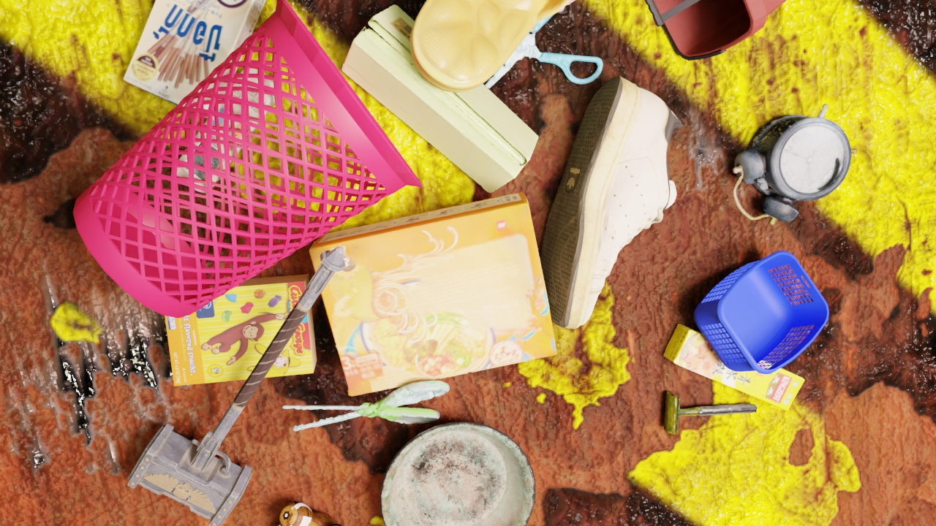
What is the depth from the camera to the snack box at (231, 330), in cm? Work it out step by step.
Edges: (167, 337), (313, 323)
Real span across the line of sight ≈ 14.0 cm
Span in the image = sqrt((313 - 167)^2 + (337 - 323)^2) = 147 px
Focal length ≈ 670 px
Depth = focal length * real span / span in the image = 670 * 14.0 / 147 = 63.8 cm
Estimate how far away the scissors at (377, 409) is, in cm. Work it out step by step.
Edges: (286, 409), (442, 381)
Real span across the line of sight ≈ 14.9 cm
Span in the image = sqrt((442 - 286)^2 + (409 - 381)^2) = 158 px
Depth = focal length * real span / span in the image = 670 * 14.9 / 158 = 63.2 cm
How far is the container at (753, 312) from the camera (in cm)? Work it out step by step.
Edges: (715, 351), (812, 280)
Real span across the line of sight ≈ 12.2 cm
Span in the image = sqrt((812 - 715)^2 + (351 - 280)^2) = 120 px
Depth = focal length * real span / span in the image = 670 * 12.2 / 120 = 68.1 cm
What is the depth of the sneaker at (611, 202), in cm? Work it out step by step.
Edges: (649, 90), (565, 328)
Real span across the line of sight ≈ 24.5 cm
Span in the image = sqrt((649 - 565)^2 + (328 - 90)^2) = 252 px
Depth = focal length * real span / span in the image = 670 * 24.5 / 252 = 65.1 cm
